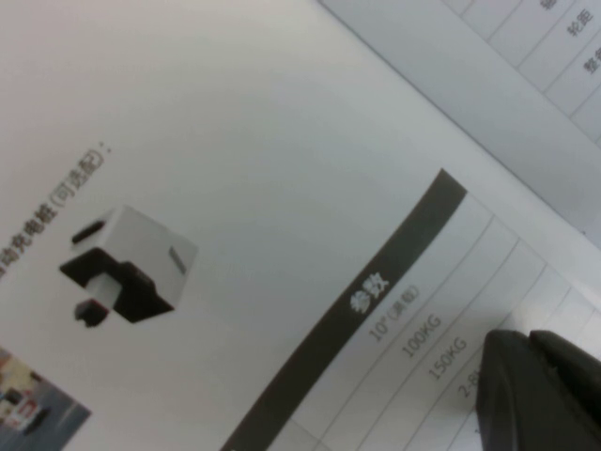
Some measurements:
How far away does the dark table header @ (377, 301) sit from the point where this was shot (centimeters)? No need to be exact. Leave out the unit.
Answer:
12
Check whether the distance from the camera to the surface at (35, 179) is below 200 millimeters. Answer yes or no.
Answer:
Yes
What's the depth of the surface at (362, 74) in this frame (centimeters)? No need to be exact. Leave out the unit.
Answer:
12
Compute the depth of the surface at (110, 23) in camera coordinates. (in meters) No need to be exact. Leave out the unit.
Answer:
0.11
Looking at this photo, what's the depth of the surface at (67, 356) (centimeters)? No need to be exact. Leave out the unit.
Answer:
11
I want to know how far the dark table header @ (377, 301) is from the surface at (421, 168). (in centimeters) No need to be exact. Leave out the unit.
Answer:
3
